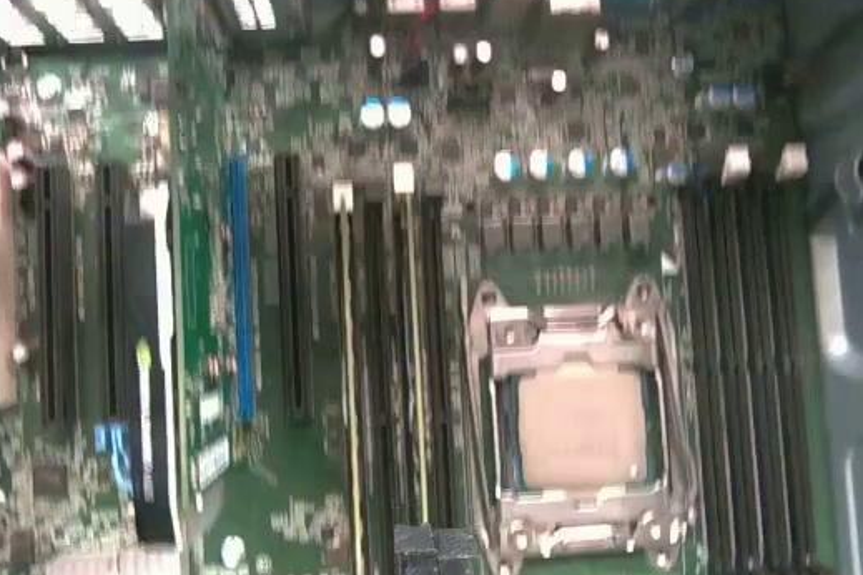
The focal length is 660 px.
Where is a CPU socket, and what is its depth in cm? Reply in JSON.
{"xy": [581, 457], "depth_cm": 22.4}
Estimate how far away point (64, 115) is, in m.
0.232
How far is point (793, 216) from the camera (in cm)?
23.9
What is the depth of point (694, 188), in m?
0.234
